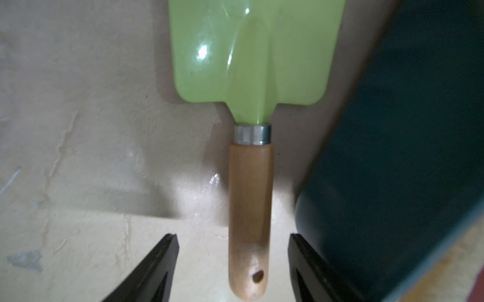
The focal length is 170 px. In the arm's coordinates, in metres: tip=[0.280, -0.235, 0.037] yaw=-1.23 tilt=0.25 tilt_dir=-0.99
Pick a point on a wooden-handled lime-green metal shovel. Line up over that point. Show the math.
Wooden-handled lime-green metal shovel: pixel (252, 50)
Where the gripper would land: (234, 242)
Gap right in the image ≈ 0.013 m
Gap up in the image ≈ 0.090 m
Image right, in the arm's axes = (cos(yaw), sin(yaw)) = (cos(-1.23), sin(-1.23)) = (0.334, -0.942)
Image up, in the arm's axes = (-sin(yaw), cos(yaw)) = (0.942, 0.334)
Move = gap right * image right + gap up * image up = 0.013 * (0.334, -0.942) + 0.090 * (0.942, 0.334) = (0.089, 0.018) m
Goal = tip + move = (0.280, -0.235) + (0.089, 0.018) = (0.369, -0.217) m
Distance to move = sqrt(0.089^2 + 0.018^2) = 0.091 m
Already lined up (within 0.02 m)? 0.091 >= 0.02, so no
